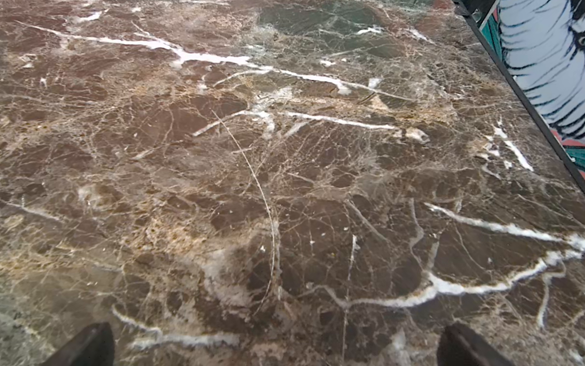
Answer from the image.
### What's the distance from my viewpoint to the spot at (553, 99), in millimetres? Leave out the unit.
337

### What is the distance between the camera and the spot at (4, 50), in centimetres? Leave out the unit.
23.3

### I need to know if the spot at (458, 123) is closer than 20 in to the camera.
Yep.

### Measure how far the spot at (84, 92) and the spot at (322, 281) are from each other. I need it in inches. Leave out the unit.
7.9

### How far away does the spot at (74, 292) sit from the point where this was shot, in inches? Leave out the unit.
6.1

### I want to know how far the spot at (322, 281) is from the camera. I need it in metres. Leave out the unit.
0.178

